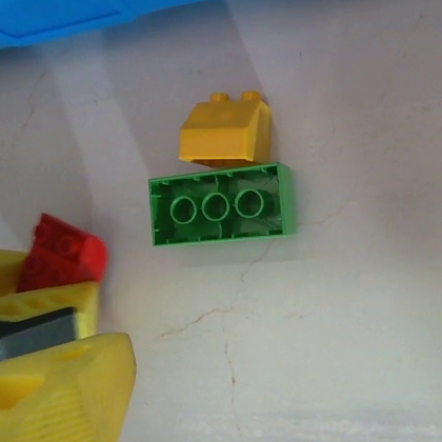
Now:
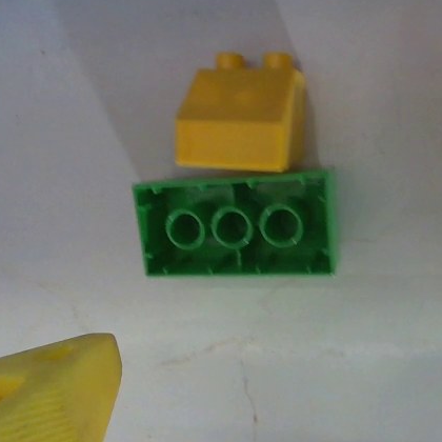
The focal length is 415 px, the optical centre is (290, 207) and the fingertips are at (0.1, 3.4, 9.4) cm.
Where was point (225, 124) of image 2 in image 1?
[211, 129]
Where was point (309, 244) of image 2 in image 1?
[268, 215]
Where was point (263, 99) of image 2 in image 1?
[238, 115]
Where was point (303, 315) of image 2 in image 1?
[271, 284]
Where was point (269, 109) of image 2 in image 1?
[241, 120]
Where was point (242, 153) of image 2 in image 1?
[221, 147]
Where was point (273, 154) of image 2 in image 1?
[242, 147]
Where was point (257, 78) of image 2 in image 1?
[236, 105]
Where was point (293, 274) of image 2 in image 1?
[256, 237]
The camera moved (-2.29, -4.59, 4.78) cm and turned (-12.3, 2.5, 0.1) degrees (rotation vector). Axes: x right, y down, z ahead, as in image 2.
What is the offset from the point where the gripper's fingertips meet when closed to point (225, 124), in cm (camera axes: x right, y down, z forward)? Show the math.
Match in image 1: (211, 129)
Lens distortion: small
Without the rotation = (211, 129) rotated by (12.3, -2.5, -0.1) degrees = (186, 30)
Parallax in y = 30 - 124 = -94 px
Pixels from centre = 30 - 207 = -177 px
Depth = (focal length * move down - pixels from centre * move ahead) / parallax = (415 * (-4.59) - (-177) * 4.78) / (-94) = (-1904.85 - (-846.06)) / (-94) = -1058.79 / (-94) = 11.3 cm
Right of the camera = (x - centre x) * depth / focal length = (225 - 290) * 11.3 / 415 = -1.8 cm
Down from the camera = (y - centre y) * depth / focal length = (124 - 207) * 11.3 / 415 = -2.3 cm
Offset = (right, down, depth) - fingertips = (-1.8, -2.3, 11.3) - (0.1, 3.4, 9.4) = (-1.9, -5.7, 1.9) cm
Would closing now pinch that exact spot? no
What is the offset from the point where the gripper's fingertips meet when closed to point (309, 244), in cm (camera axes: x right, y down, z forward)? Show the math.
Match in image 1: (268, 215)
Lens distortion: small
Without the rotation = (268, 215) rotated by (12.3, -2.5, -0.1) degrees = (249, 125)
Parallax in y = 125 - 244 = -119 px
Pixels from centre = 125 - 207 = -82 px
Depth = (focal length * move down - pixels from centre * move ahead) / parallax = (415 * (-4.59) - (-82) * 4.78) / (-119) = (-1904.85 - (-391.96)) / (-119) = -1512.89 / (-119) = 12.7 cm
Right of the camera = (x - centre x) * depth / focal length = (309 - 290) * 12.7 / 415 = 0.6 cm
Down from the camera = (y - centre y) * depth / focal length = (244 - 207) * 12.7 / 415 = 1.1 cm
Offset = (right, down, depth) - fingertips = (0.6, 1.1, 12.7) - (0.1, 3.4, 9.4) = (0.5, -2.3, 3.3) cm
Would closing now pinch that exact spot? no
